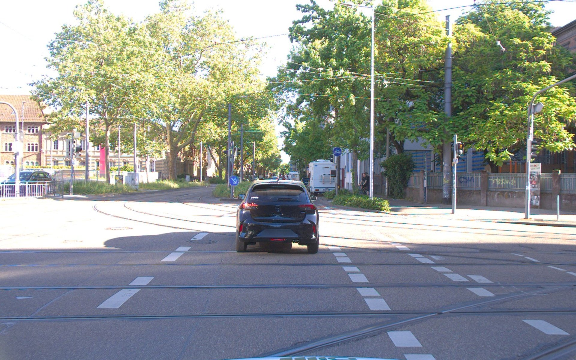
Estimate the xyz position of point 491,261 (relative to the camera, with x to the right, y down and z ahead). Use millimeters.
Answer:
(3763, 1517, 9156)

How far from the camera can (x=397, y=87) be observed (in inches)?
1123

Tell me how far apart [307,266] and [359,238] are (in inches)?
164

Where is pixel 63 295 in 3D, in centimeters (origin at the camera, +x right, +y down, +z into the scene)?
(-303, 150, 639)

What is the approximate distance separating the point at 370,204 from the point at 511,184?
774 centimetres

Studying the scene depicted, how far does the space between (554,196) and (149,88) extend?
28.7m

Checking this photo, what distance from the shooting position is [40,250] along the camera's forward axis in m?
10.2

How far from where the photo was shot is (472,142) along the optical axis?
25.8 meters

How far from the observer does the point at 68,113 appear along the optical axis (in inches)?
1450

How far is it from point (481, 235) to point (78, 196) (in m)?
27.8

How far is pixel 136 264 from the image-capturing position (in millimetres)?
8679

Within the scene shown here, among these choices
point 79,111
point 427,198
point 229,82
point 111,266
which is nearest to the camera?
point 111,266

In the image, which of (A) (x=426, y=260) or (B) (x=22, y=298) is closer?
(B) (x=22, y=298)

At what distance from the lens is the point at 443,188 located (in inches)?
1102

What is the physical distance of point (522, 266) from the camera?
8524mm

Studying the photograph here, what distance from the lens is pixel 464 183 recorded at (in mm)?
27332

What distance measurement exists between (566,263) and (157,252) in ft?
25.9

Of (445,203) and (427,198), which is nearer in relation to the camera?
(445,203)

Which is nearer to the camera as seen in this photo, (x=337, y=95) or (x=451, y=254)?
(x=451, y=254)

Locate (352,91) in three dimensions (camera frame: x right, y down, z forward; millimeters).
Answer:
(3475, -4723, 27928)

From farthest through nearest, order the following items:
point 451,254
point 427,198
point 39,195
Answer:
point 39,195
point 427,198
point 451,254

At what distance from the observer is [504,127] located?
85.0 ft

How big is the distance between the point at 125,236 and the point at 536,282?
938 cm
